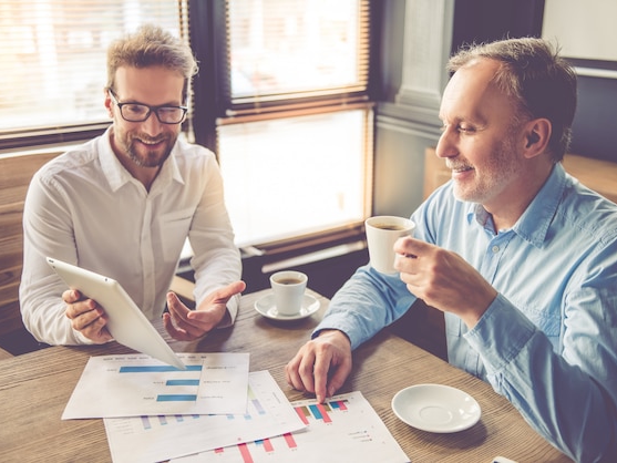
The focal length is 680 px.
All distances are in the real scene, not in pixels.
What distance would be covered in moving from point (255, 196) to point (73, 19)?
106 centimetres

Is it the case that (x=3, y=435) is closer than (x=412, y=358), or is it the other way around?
(x=3, y=435)

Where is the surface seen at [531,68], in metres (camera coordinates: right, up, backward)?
(0.47, 0.34, -1.44)

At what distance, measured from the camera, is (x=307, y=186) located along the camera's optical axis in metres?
3.24

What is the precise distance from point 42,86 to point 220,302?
1.29 meters

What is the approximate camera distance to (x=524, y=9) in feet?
9.37

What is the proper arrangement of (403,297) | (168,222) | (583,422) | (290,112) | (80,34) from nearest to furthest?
(583,422) < (403,297) < (168,222) < (80,34) < (290,112)

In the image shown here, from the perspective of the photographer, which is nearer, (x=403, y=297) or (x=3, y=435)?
(x=3, y=435)

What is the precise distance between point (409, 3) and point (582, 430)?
2265mm

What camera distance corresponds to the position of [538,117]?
1461 millimetres

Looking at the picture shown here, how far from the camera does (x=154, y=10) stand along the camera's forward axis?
8.41ft

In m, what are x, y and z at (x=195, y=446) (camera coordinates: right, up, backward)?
(-0.19, -0.36, -1.15)

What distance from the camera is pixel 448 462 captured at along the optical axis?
3.70 ft

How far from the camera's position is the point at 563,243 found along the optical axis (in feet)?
4.65

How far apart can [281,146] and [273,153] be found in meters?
0.06

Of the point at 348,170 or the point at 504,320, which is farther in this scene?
the point at 348,170

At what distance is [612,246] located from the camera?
1.31 m

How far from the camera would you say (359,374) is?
4.60 feet

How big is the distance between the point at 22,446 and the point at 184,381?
1.05 ft

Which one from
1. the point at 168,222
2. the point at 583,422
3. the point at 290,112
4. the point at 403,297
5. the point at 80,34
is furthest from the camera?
the point at 290,112

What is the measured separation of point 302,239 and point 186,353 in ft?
5.88

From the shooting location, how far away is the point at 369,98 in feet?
10.7

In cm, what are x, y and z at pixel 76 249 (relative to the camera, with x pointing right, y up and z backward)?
(-65, -5, -191)
